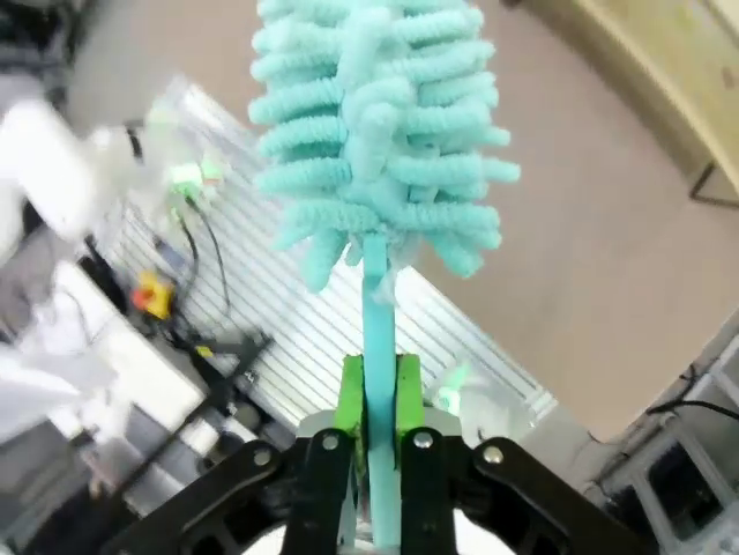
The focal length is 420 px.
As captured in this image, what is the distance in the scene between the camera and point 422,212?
98 millimetres

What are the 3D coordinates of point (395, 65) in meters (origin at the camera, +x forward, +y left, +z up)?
(0.087, -0.006, 0.051)

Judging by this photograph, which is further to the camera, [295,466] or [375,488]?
[375,488]

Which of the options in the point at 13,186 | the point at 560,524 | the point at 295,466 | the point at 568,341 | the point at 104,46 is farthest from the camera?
the point at 104,46

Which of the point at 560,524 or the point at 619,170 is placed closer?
the point at 560,524

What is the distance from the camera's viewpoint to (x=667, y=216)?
525 millimetres

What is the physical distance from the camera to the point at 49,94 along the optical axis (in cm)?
161.2

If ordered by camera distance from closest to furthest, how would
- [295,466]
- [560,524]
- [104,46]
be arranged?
[560,524], [295,466], [104,46]

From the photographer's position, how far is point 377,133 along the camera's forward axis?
8.7cm

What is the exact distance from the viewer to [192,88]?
0.762m

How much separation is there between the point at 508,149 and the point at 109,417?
1101 mm

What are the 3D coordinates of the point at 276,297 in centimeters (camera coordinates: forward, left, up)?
(84.8, 19.0, -2.5)

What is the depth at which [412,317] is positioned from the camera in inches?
31.49

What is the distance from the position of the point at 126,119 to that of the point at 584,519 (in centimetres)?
209.6

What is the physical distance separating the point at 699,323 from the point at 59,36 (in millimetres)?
2627

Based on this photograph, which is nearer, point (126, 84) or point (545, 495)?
point (545, 495)

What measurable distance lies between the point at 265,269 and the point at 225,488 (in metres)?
0.773

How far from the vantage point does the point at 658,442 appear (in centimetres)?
140.6

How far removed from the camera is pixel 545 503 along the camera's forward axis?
0.258 ft

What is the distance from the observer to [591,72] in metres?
0.494

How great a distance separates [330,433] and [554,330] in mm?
589

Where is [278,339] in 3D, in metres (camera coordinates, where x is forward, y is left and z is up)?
(0.874, 0.192, -0.114)

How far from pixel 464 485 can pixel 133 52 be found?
6.979 feet
